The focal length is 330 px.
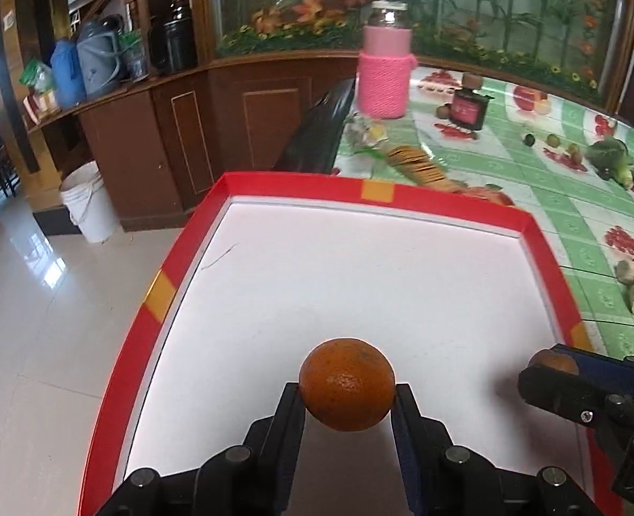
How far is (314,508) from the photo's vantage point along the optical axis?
0.370ft

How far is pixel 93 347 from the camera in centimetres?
103.7

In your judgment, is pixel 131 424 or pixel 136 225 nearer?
pixel 131 424

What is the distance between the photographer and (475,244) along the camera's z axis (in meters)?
0.239

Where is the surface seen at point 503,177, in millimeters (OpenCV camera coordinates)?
(217, -103, 338)

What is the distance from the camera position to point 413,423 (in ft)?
0.275

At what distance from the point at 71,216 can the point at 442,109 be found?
1.785m

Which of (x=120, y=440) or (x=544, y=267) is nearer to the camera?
(x=120, y=440)

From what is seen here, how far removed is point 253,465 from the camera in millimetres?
70

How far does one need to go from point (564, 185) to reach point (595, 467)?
0.367 m

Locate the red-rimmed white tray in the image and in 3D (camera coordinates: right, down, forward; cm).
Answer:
(536,235), at (17.6, -2.5, 22.3)

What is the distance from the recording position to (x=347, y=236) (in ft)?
0.784

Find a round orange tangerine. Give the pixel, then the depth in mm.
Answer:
(346, 392), 96 mm

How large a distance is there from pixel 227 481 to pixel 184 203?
1.531m

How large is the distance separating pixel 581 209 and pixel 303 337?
0.363 metres

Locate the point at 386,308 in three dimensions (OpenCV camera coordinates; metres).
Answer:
(0.042, 0.030, 0.193)

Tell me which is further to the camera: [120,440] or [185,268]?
[185,268]

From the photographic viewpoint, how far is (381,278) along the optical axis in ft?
0.692

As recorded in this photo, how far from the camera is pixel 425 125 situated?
1.466 feet
